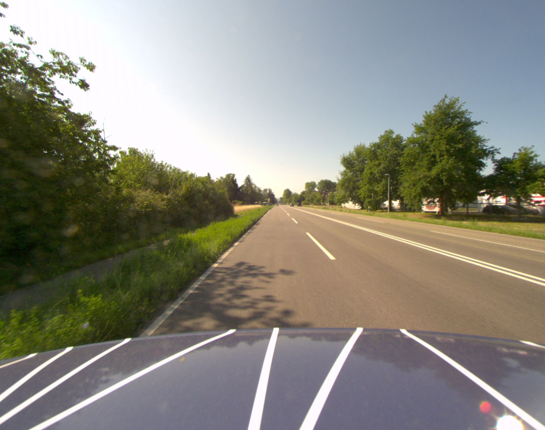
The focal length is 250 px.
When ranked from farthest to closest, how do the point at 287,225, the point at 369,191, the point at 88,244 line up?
the point at 369,191
the point at 287,225
the point at 88,244

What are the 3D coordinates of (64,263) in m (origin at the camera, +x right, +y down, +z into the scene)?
(-5.77, 1.32, 7.04)

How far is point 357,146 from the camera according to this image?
59.6m

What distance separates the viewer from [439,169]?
26.6 meters

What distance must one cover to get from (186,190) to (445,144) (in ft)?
89.9

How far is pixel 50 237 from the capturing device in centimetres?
649

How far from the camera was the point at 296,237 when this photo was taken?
11700 mm

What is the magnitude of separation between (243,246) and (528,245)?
11.1m

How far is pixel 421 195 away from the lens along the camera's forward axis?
28.3 meters

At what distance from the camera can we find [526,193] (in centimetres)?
2437

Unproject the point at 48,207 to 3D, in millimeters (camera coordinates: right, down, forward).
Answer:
(-6012, -202, 6758)

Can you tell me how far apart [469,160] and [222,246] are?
29.8 m

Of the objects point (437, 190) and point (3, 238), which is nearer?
point (3, 238)

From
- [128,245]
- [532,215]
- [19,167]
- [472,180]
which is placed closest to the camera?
[19,167]

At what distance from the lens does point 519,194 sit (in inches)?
966

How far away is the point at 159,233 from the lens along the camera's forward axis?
42.3 ft

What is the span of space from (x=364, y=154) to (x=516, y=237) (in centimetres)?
4672

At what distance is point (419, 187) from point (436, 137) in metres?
6.21

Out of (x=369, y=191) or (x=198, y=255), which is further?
(x=369, y=191)

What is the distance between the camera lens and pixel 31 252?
6.45 m

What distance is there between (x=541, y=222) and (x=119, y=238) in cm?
3744

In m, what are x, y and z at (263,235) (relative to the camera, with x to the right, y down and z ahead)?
(-0.45, 1.02, 12.90)

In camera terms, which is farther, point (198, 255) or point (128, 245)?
point (128, 245)
